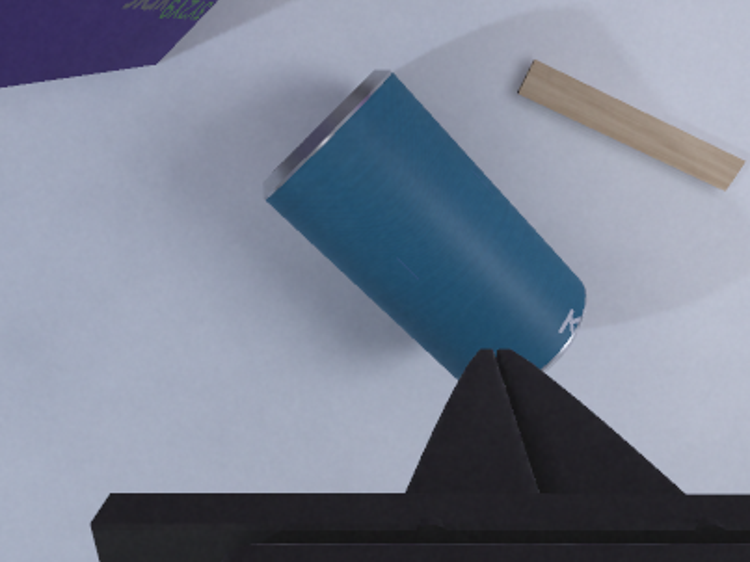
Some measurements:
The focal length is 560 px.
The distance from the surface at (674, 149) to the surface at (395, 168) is 130 millimeters.
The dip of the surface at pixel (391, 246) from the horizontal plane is 6°.
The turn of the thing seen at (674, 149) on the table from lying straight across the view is 22°.
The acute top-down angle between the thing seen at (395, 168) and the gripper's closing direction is 46°.
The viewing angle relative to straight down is 25°.
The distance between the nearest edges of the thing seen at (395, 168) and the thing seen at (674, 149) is 36 millimeters.
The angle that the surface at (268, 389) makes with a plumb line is 90°.
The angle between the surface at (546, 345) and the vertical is 71°.
